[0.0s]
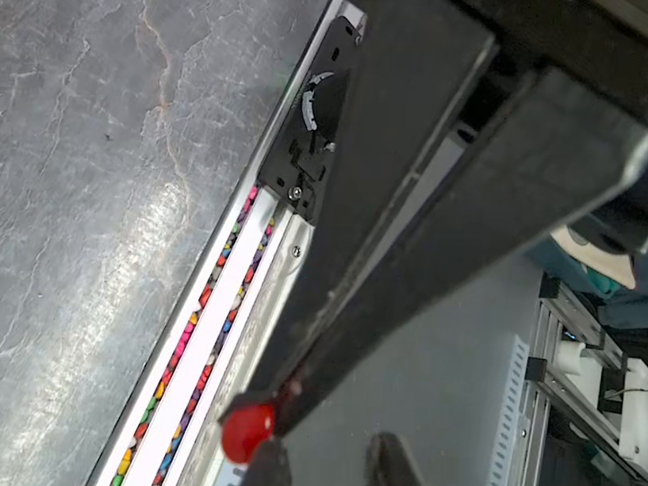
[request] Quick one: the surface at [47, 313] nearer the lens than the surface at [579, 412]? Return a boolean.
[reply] true
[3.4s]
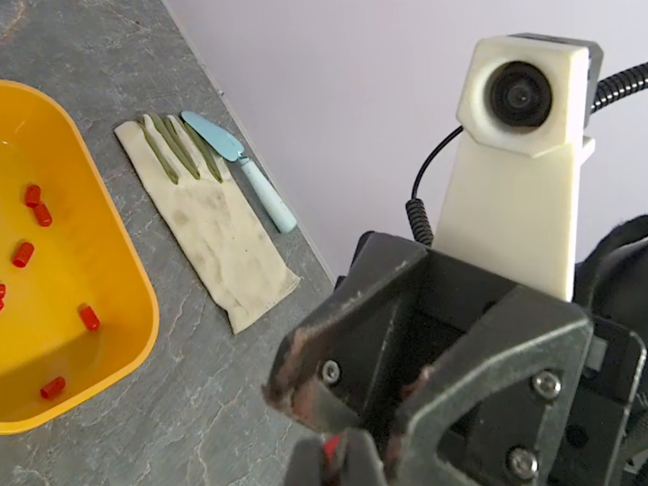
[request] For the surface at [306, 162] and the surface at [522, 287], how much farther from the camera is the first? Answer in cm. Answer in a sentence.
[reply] The surface at [306, 162] is more remote from the camera than the surface at [522, 287] by 60.7 centimeters.
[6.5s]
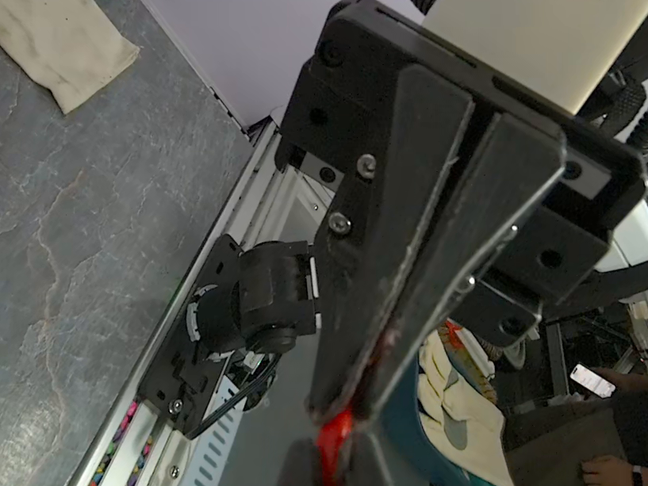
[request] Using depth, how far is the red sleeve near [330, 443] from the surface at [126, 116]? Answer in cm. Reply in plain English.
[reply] Straight-line distance, the red sleeve near [330, 443] to the surface at [126, 116]: 52.6 centimeters.
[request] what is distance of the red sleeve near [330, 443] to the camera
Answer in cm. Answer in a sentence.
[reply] In this image, the depth of the red sleeve near [330, 443] is roughly 9.3 centimeters.
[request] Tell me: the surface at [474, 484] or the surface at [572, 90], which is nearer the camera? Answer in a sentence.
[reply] Of the two, the surface at [474, 484] and the surface at [572, 90], the one nearest the camera is the surface at [572, 90].
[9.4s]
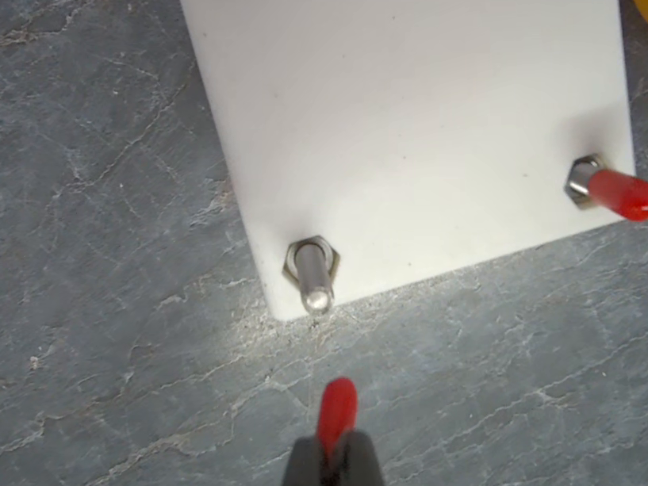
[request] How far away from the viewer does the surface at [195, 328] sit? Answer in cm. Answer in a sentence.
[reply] The estimated depth of the surface at [195, 328] from the camera is 26.7 centimeters.
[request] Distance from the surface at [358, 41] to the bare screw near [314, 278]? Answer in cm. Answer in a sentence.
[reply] In the real scene, the bare screw near [314, 278] and the surface at [358, 41] are separated by 5.9 centimeters, point to point.
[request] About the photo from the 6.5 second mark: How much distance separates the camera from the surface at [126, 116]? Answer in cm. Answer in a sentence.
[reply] In camera coordinates, the surface at [126, 116] has a depth of 55.0 centimeters.
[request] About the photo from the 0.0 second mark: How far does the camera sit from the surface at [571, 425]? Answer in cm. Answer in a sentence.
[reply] Looking through the camera, the surface at [571, 425] is about 86.5 centimeters away.
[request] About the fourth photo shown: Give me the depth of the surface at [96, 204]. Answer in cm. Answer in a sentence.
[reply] The surface at [96, 204] has a depth from the camera of 24.1 centimeters.
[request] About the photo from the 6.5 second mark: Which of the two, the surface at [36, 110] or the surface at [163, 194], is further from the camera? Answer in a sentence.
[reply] Measured from the camera, the farther of the surface at [36, 110] and the surface at [163, 194] is the surface at [163, 194].
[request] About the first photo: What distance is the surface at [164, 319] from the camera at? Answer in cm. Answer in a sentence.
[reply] The photo places the surface at [164, 319] at a depth of 40.3 centimeters.
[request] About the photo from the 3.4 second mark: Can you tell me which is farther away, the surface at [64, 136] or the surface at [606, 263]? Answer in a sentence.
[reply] As for the surface at [64, 136] and the surface at [606, 263], the farther away is the surface at [64, 136].
